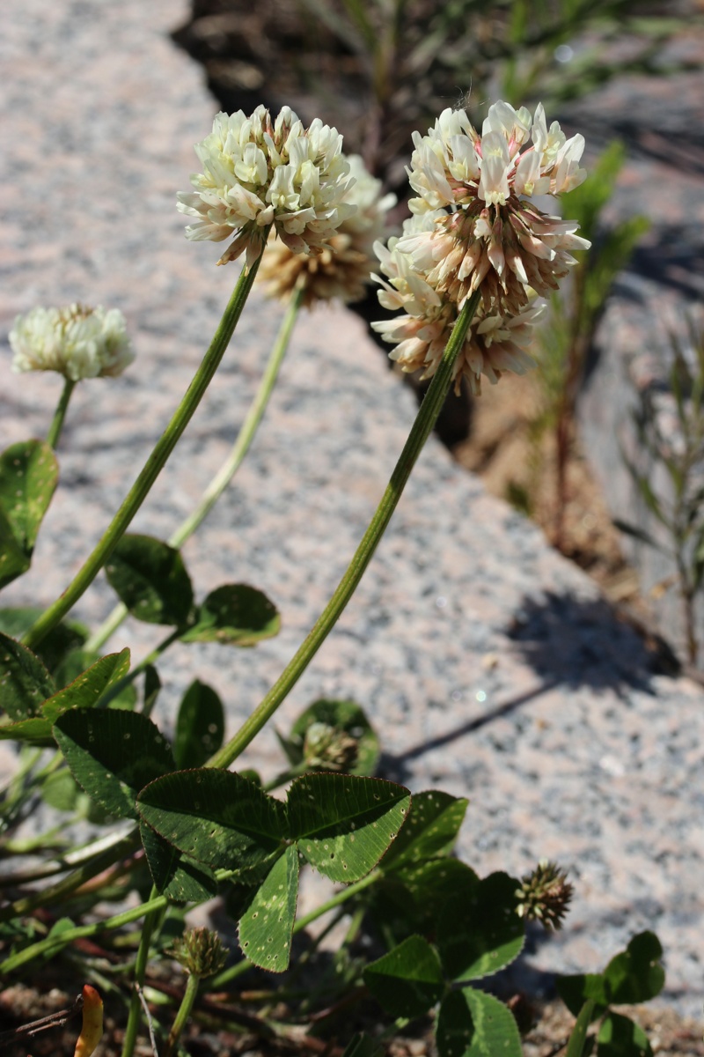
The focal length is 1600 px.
the green leaflet at [345, 821], width
Use m.
0.014 m
please estimate depth for the green leaflet at [345, 821]
(A) 0.348 m
(B) 0.582 m
(C) 0.975 m
(D) 0.208 m
D
